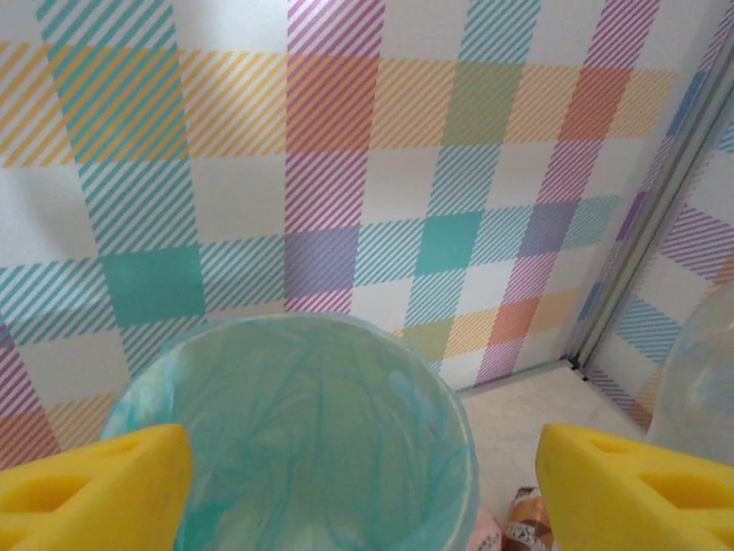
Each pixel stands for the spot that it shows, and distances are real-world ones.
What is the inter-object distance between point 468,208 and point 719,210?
39.6cm

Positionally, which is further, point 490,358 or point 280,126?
point 490,358

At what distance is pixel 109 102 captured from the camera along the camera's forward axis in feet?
1.137

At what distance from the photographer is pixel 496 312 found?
0.717 meters

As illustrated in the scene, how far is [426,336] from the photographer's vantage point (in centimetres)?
67.6

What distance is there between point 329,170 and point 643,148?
0.483 m

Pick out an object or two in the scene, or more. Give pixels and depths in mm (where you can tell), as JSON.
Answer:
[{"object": "held bottle", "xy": [705, 390]}, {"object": "liner", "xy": [463, 459], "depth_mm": 321}]

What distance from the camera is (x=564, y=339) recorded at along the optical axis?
861 millimetres

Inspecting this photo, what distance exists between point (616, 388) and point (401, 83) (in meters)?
0.727

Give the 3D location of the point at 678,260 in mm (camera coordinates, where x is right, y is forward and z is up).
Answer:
(507, 712, 27)

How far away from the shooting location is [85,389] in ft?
1.579

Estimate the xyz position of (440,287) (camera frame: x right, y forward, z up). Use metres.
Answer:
(0.112, 0.628, -0.015)

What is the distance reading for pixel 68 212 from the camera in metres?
0.378

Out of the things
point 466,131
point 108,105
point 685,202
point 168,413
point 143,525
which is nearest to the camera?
point 143,525

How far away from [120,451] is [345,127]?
0.403 metres

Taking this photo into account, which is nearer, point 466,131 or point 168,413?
point 168,413

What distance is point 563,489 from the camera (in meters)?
0.082

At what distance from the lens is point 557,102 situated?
53.0 cm
